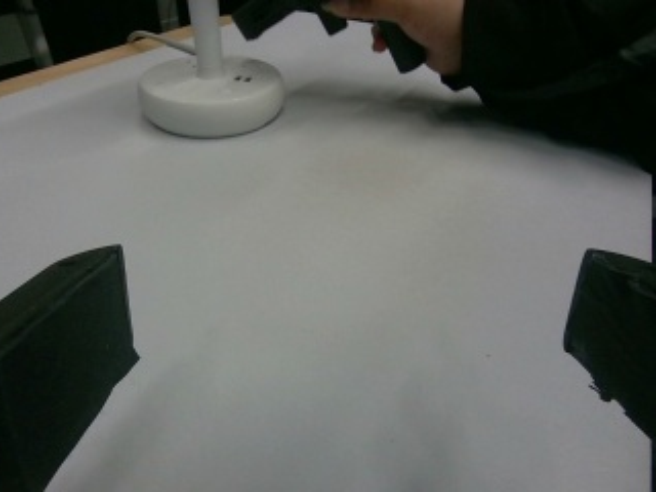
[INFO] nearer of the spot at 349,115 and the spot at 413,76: The spot at 349,115.
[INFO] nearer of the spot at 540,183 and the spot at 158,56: The spot at 540,183.
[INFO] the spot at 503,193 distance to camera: 30 cm.
